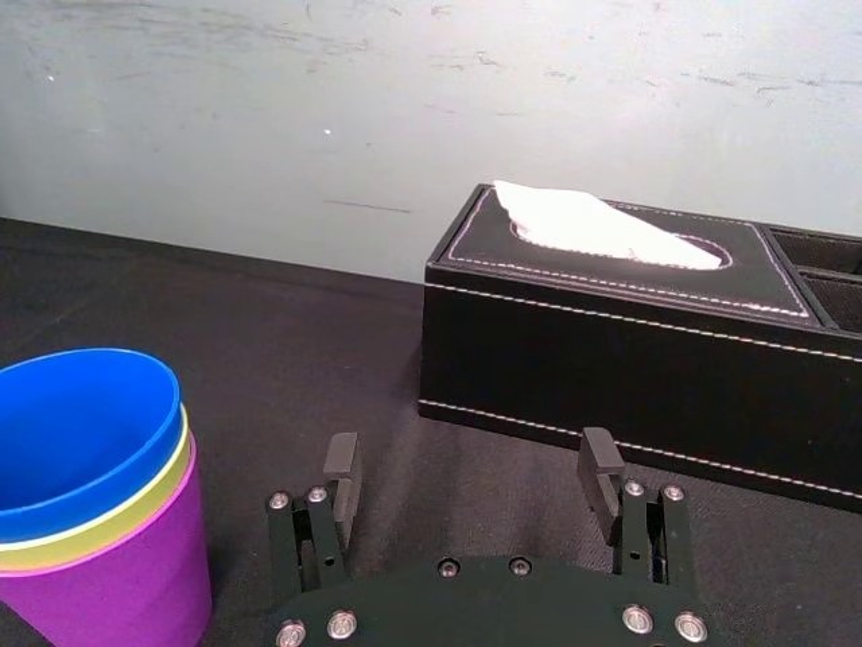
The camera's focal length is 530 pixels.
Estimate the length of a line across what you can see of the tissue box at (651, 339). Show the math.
Actual span ~ 14.5 cm
Opposite edges: (632, 460), (672, 212)
Apparent span = sqrt((672 - 632)**2 + (460 - 212)**2) = 251 px
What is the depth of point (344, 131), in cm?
63.7
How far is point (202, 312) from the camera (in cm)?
37.5
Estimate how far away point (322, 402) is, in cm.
30.5
